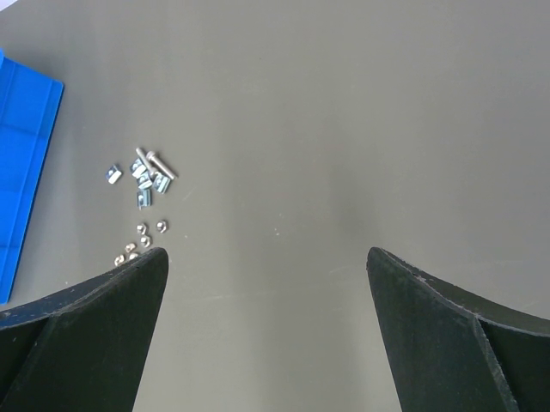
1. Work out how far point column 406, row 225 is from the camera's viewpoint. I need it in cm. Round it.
29
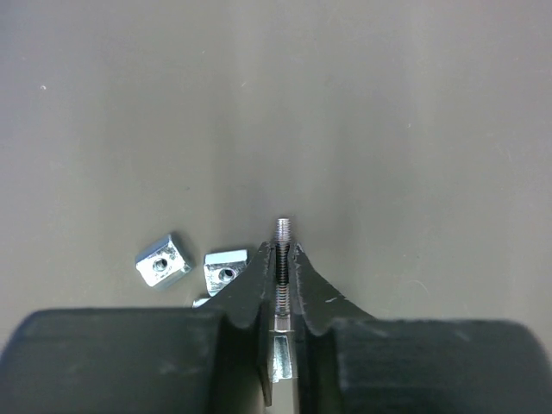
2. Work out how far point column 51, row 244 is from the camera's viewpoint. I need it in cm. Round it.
15
